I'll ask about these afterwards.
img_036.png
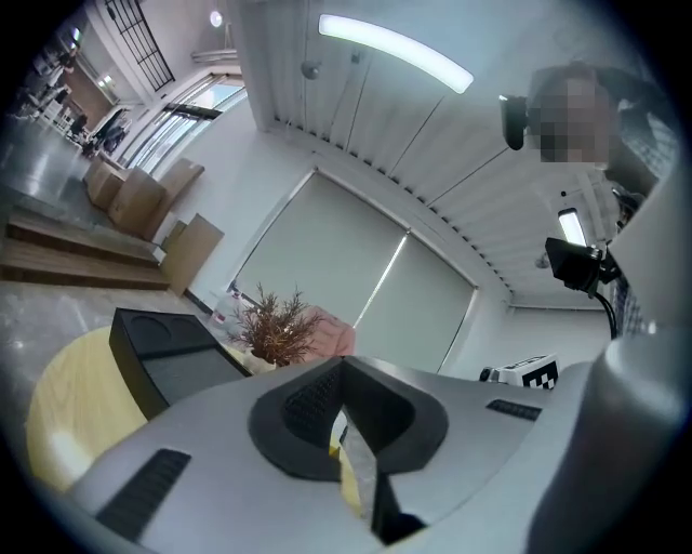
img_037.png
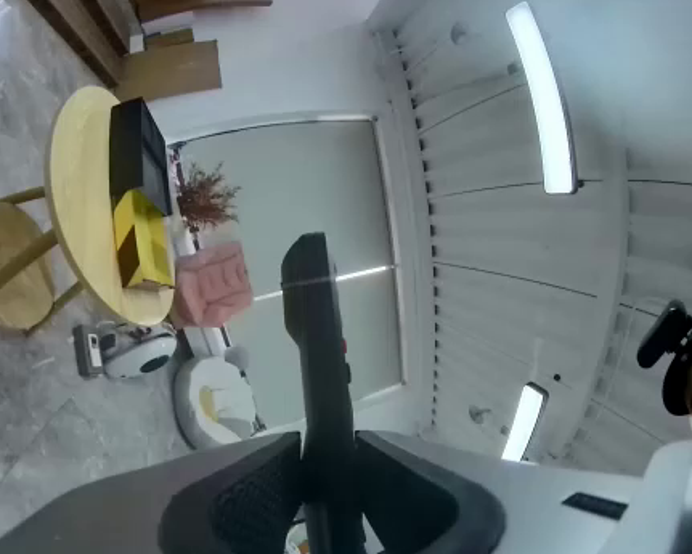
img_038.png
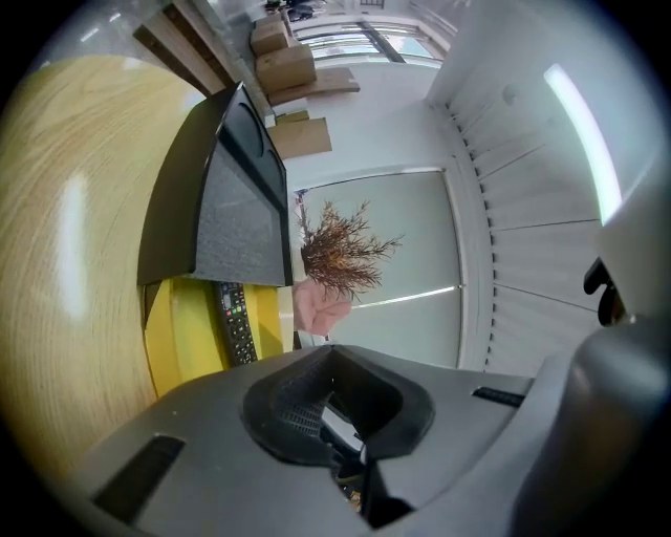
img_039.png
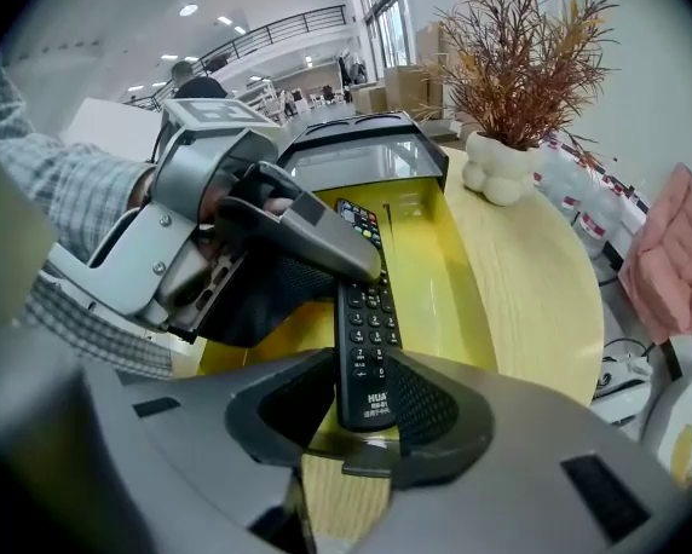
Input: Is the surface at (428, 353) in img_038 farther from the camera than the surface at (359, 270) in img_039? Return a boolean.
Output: True
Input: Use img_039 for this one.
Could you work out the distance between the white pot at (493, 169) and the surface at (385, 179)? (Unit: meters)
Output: 0.14 meters.
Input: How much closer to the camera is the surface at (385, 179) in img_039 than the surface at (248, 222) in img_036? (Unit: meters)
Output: 1.71 meters.
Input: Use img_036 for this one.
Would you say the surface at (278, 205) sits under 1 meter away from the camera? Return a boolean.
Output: False
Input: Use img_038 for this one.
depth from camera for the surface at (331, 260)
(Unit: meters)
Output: 0.33 meters.
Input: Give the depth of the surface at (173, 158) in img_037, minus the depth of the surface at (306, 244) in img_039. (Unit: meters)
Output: 1.50 meters.
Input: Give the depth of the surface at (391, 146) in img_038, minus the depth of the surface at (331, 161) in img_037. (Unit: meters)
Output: -0.63 meters.
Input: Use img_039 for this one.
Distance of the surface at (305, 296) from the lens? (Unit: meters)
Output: 0.14 meters.
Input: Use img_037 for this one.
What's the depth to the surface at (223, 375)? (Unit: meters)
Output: 1.96 meters.
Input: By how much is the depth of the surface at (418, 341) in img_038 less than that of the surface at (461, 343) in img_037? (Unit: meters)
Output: 0.48 meters.
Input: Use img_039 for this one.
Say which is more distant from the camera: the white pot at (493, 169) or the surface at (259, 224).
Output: The white pot at (493, 169).
